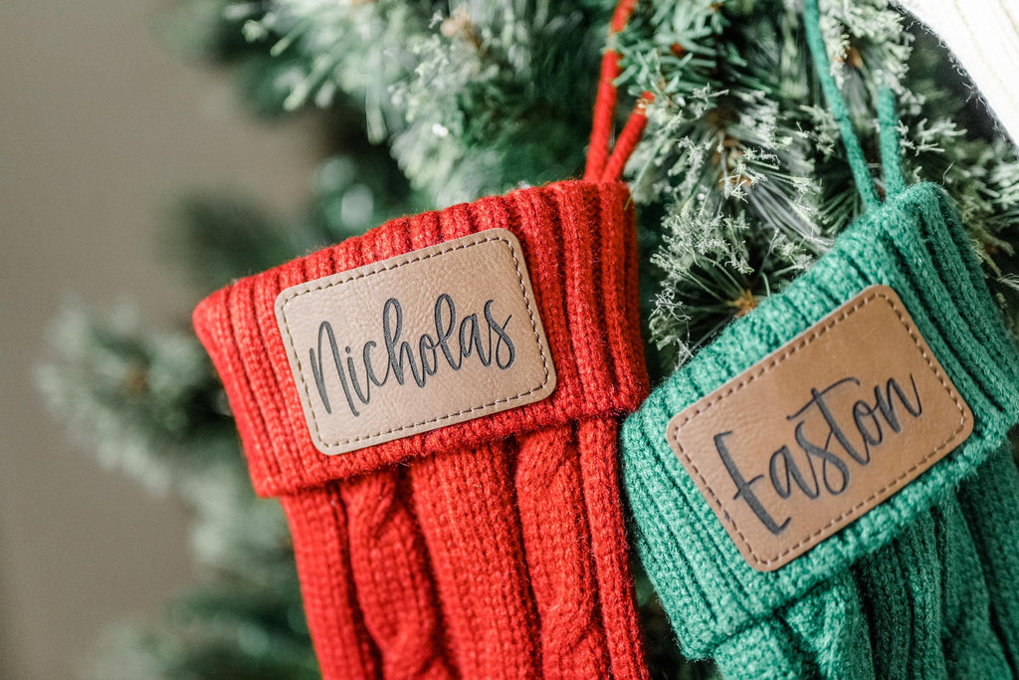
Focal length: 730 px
Held next to each other, which is bigger, the tan leather tag at <822, 429> or the ribbed knit cuff at <560, 295>?
The ribbed knit cuff is larger.

